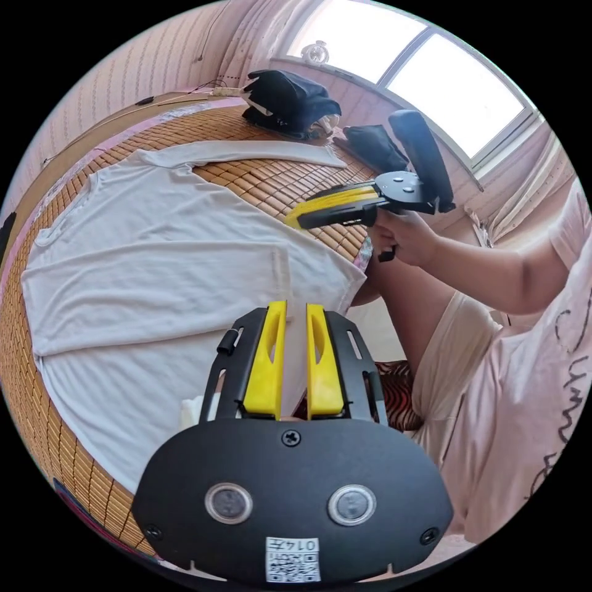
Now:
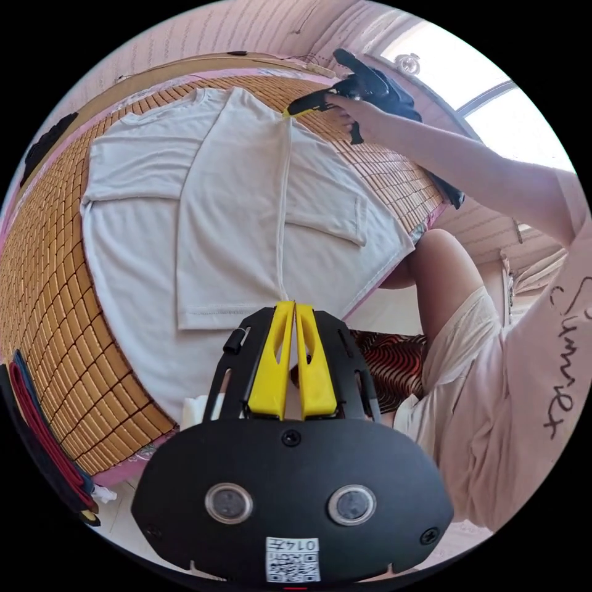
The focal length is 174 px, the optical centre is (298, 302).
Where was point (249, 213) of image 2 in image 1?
[154, 343]
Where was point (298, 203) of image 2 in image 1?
[199, 303]
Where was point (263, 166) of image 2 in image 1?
[153, 269]
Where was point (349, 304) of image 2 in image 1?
[296, 396]
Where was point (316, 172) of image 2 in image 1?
[215, 242]
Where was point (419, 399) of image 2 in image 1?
[417, 426]
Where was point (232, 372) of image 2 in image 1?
on the gripper
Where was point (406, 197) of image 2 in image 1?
hidden
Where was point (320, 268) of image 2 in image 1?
hidden
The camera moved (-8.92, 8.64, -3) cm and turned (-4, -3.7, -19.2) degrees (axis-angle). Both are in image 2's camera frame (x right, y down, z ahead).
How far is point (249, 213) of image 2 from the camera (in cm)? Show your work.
Match in image 1: (154, 343)
Lens distortion: too large to triangulate
Depth by eye ≈ 18.3 cm
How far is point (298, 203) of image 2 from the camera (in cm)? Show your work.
Match in image 1: (199, 303)
Lens distortion: too large to triangulate
Depth by eye ≈ 20.8 cm
